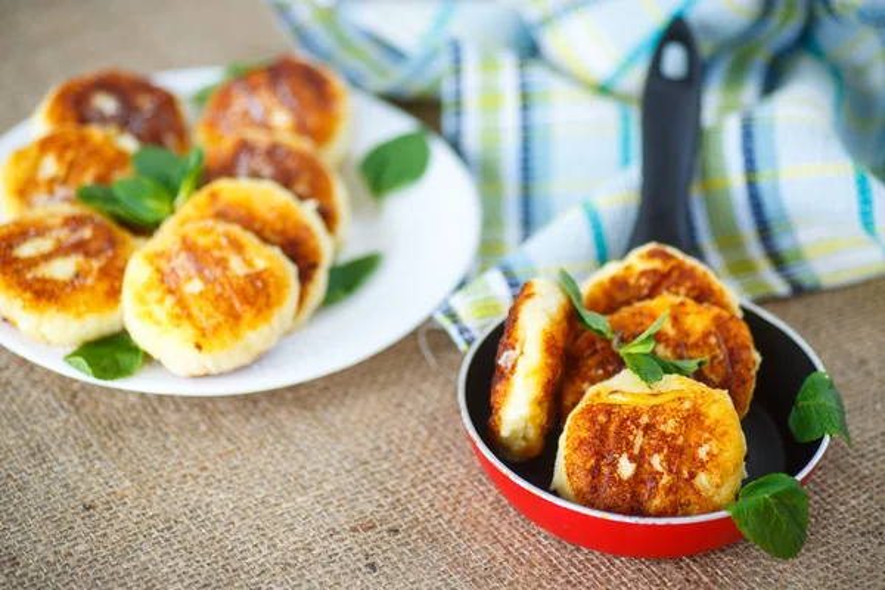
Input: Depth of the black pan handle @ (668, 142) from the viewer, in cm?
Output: 62.4 cm
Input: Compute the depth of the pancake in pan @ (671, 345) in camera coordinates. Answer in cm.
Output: 52.5 cm
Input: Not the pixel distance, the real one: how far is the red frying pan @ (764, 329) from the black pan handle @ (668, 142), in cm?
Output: 10.9 cm
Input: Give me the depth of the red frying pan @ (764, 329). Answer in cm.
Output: 55.6 cm
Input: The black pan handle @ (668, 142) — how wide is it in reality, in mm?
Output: 24 mm
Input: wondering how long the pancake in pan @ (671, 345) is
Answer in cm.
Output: 7.0 cm
